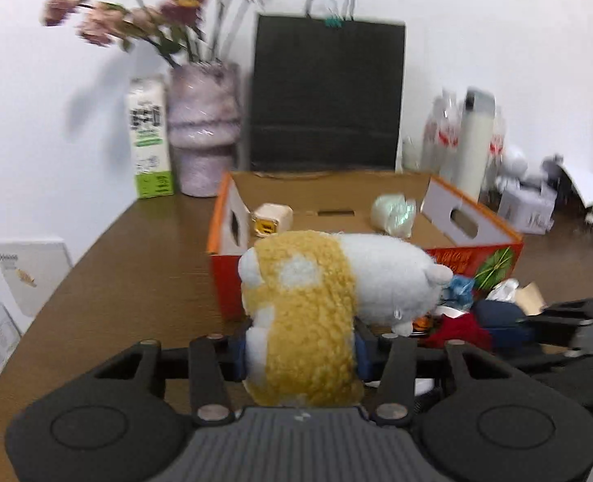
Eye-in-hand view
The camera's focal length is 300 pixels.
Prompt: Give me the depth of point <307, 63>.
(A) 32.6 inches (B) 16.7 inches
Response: (B) 16.7 inches

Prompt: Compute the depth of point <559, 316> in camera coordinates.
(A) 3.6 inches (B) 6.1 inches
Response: (B) 6.1 inches

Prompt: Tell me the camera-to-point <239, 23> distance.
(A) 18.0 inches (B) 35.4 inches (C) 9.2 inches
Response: (A) 18.0 inches

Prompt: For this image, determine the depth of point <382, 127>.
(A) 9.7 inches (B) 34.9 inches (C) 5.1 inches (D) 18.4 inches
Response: (D) 18.4 inches

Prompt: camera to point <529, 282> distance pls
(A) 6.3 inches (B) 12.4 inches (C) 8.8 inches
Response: (B) 12.4 inches

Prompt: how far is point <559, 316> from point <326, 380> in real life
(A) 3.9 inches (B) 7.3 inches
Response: (B) 7.3 inches

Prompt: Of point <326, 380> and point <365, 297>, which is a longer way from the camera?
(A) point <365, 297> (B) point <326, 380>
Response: (A) point <365, 297>

